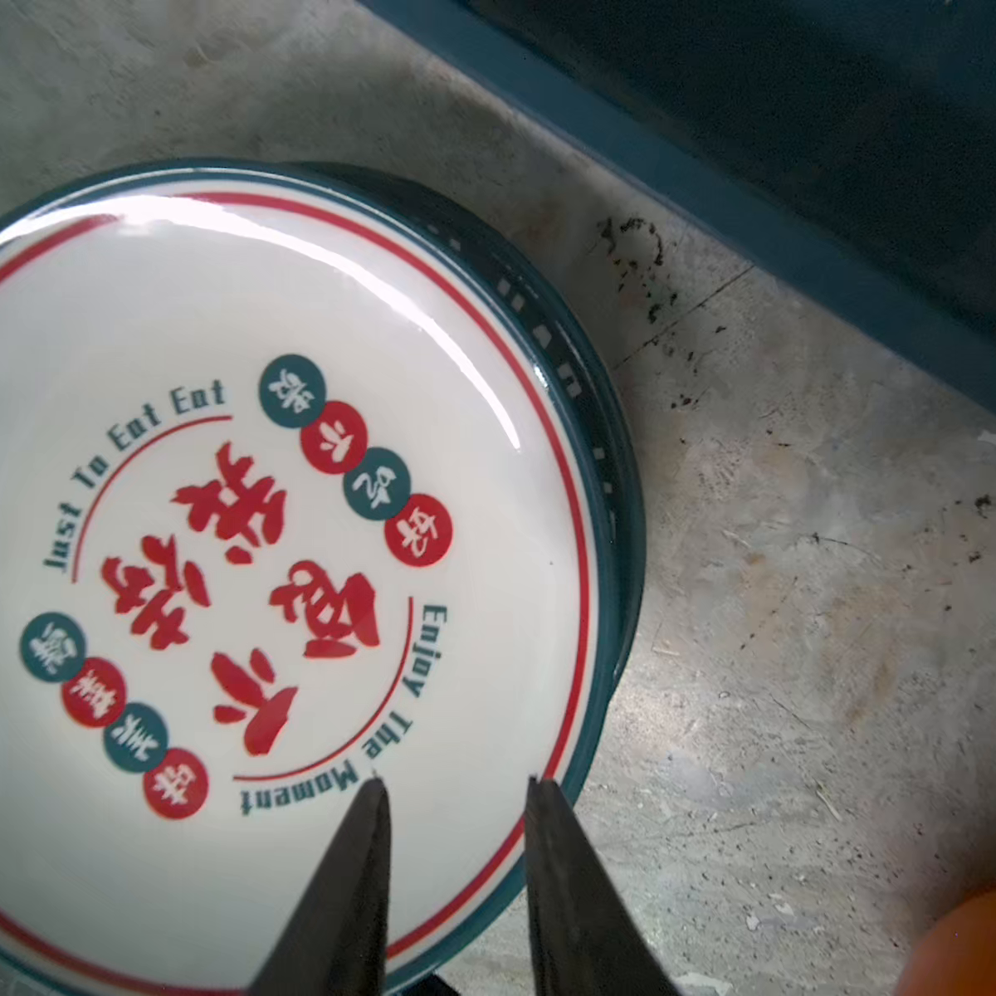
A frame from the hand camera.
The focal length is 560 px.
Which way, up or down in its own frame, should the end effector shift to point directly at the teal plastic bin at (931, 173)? Up.
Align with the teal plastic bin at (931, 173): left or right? Right.
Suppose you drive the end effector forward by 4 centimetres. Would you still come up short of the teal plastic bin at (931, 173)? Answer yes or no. Yes.
